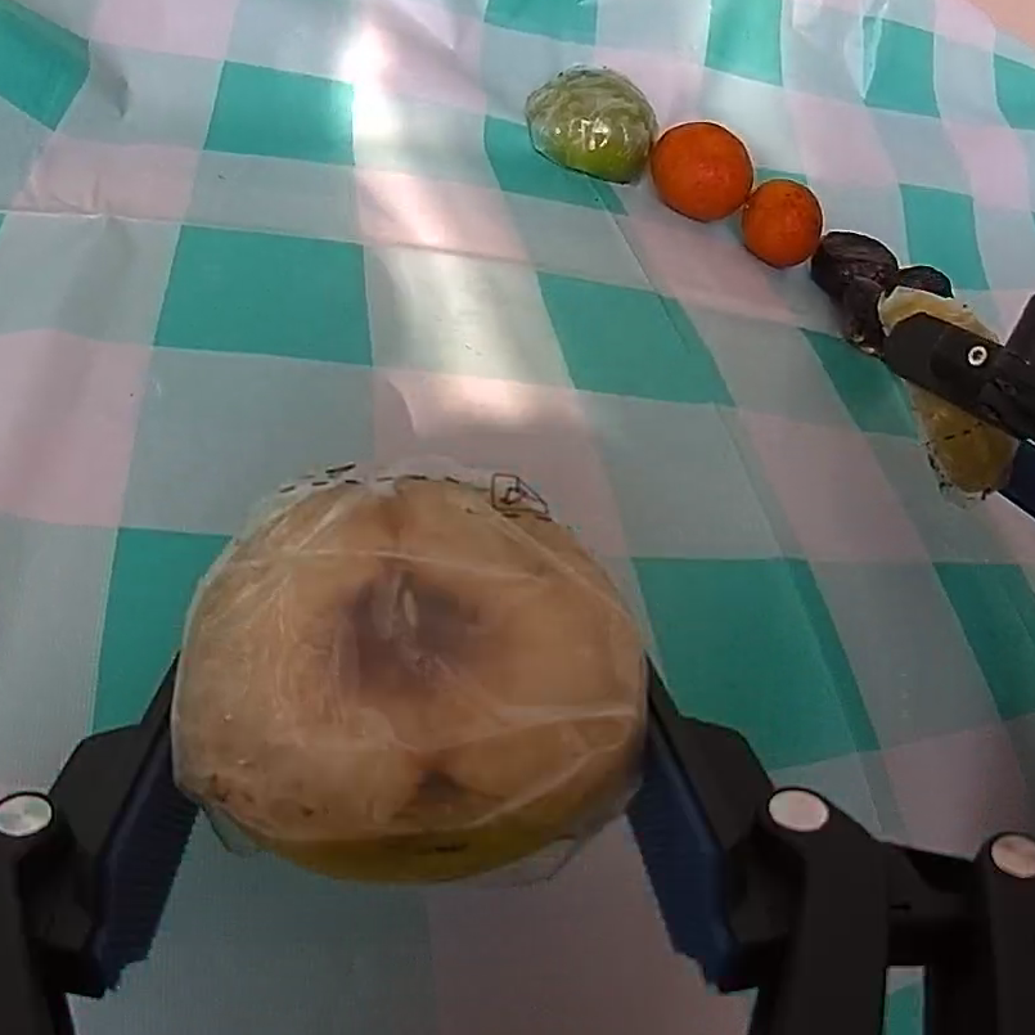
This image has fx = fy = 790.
Query: Is the plastic-wrapped yellow-brown fruit @ (414, 676) to the right of the orange @ (700, 166) or to the left of it, in the image?
Result: left
Query: If the plastic-wrapped green fruit @ (585, 120) marks the destination, how far should the plastic-wrapped yellow-brown fruit @ (414, 676) travel left/right, up/down and forward/back as the camera sees it? Use meters. Roughly is fine.
Result: right 0.07; up 0.17; forward 0.21
Query: Is a gripper opening of 0.026 m wide enough to fit around the plastic-wrapped yellow-brown fruit @ (414, 676)? Yes or no?
Result: No
Query: Toward the plastic-wrapped yellow-brown fruit @ (414, 676) in the image: is the orange @ (700, 166) moved up or down?
Result: down
Query: When the orange @ (700, 166) is the comparison point, does the plastic-wrapped yellow-brown fruit @ (414, 676) sit closer to the camera or farther from it?
Result: closer
